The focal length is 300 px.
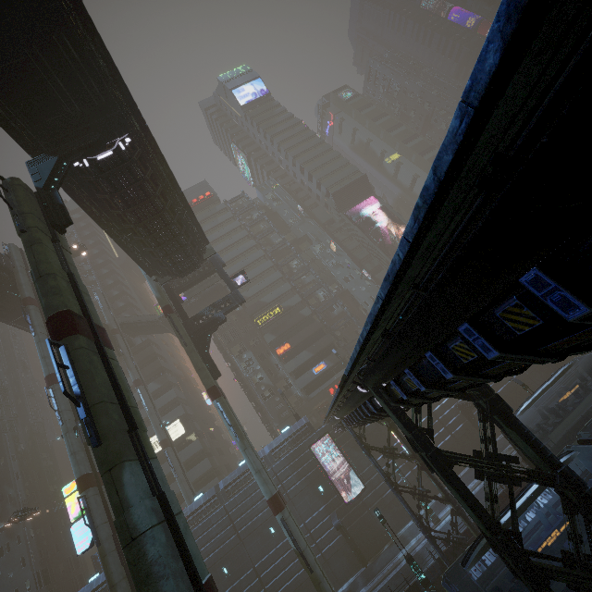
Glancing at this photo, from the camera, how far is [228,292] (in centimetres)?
4978

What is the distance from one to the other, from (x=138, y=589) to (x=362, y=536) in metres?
30.1

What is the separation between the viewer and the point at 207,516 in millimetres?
30906

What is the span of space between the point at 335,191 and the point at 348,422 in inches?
1988

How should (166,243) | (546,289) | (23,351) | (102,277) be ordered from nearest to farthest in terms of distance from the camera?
(546,289), (166,243), (102,277), (23,351)

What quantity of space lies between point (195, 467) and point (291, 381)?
18449mm

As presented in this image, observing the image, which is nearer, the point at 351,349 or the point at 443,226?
the point at 443,226

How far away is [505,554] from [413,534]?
24.8 m

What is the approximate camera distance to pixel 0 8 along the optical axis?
10.8 metres

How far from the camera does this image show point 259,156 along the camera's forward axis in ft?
247

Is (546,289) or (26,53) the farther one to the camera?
(26,53)

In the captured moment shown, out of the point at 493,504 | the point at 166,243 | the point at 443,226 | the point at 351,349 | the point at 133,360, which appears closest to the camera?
the point at 443,226

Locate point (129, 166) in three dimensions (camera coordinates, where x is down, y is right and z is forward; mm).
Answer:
(-7118, -9210, 16328)

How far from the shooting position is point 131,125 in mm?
16000

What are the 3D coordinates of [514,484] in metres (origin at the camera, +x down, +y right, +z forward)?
(5.18, 6.02, 8.14)

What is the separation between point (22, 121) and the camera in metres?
13.4

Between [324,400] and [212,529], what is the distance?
22392 mm

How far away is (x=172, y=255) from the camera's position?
2286 centimetres

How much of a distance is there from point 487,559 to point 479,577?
1.08 metres

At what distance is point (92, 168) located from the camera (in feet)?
50.3

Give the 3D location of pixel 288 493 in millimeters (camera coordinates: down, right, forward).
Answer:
(20735, -826, 31078)

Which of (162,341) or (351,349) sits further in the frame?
(162,341)

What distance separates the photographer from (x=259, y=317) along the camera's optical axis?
50250mm
